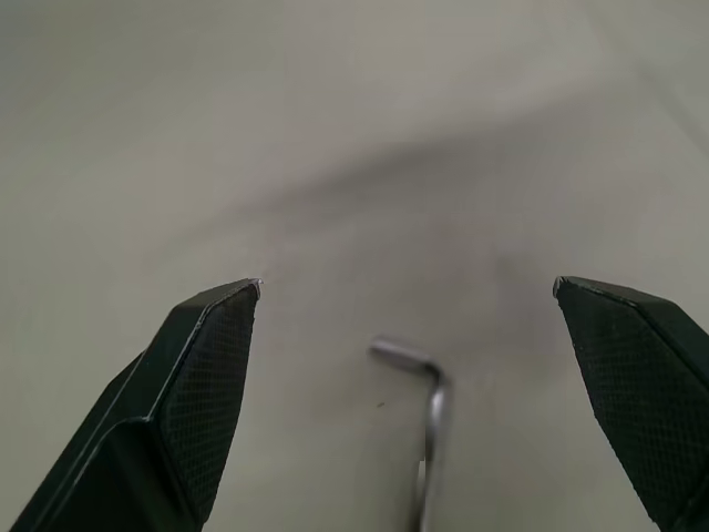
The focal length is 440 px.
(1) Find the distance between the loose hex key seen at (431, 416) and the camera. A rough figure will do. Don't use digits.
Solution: Five inches
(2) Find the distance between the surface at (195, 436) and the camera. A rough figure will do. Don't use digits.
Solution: Three inches
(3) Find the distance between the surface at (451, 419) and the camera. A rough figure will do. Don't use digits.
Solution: Five inches
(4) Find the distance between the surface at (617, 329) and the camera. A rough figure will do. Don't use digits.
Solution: Three inches
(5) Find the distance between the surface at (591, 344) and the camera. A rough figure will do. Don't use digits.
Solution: Three inches
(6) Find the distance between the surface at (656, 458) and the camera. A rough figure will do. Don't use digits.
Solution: Three inches
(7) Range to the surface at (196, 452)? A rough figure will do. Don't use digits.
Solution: Three inches
